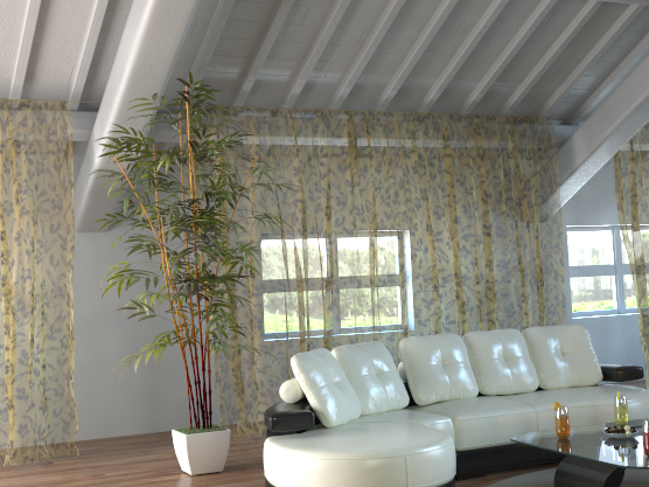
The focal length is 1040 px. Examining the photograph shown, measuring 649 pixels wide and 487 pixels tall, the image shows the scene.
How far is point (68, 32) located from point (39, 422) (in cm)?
682

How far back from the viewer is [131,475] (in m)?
6.71

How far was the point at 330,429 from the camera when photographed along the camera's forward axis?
565cm

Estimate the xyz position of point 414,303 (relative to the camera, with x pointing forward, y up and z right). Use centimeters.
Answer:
(1357, -77, 118)

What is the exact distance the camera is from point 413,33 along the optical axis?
7991 millimetres

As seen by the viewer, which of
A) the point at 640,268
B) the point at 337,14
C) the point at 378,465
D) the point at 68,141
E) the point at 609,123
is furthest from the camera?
the point at 640,268

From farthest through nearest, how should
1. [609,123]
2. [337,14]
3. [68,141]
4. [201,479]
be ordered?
[68,141], [609,123], [337,14], [201,479]

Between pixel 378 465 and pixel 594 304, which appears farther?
pixel 594 304

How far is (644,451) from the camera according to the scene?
4.81 meters

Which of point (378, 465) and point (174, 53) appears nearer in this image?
point (378, 465)

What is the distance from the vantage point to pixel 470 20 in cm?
800

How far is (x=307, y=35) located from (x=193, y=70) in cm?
90

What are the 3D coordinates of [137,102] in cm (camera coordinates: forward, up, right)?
(703, 96, -127)

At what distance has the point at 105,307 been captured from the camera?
27.8 feet

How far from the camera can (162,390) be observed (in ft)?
28.4

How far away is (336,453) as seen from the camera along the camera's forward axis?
4.95 metres

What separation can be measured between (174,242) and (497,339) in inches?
124

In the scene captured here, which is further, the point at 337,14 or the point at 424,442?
the point at 337,14

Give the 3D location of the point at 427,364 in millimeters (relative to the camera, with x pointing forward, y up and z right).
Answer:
(6487, -752, 644)

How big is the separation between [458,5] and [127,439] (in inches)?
167

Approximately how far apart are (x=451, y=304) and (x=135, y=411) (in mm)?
6156

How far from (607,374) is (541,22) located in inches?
116

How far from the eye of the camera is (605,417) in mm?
6372
